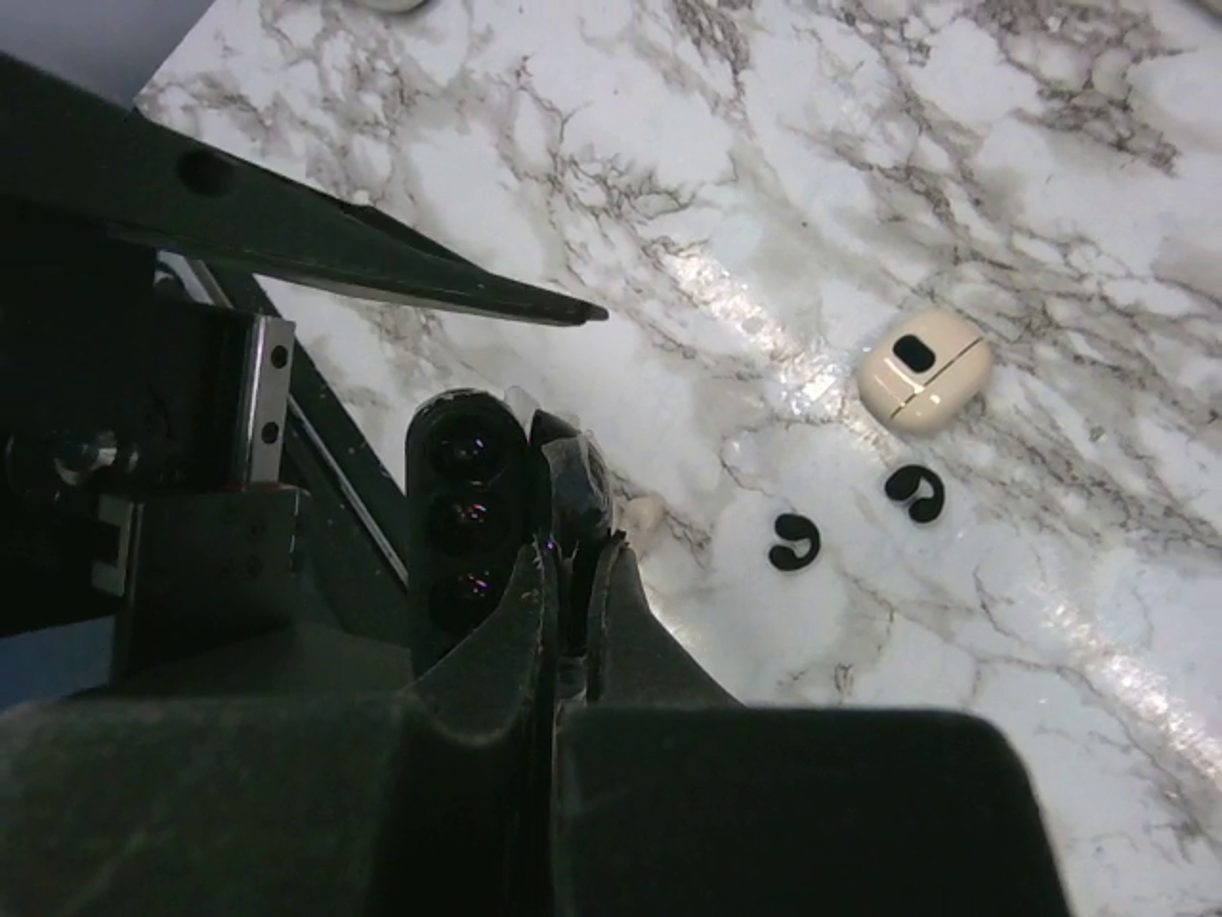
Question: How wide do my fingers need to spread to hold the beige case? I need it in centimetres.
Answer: The true width of the beige case is 5.6 centimetres.

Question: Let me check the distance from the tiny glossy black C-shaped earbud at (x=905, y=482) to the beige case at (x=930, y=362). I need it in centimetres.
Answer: The actual distance between the tiny glossy black C-shaped earbud at (x=905, y=482) and the beige case at (x=930, y=362) is close to 5.4 centimetres.

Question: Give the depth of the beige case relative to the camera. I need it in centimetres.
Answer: The distance between the lens and the beige case is 32.1 centimetres.

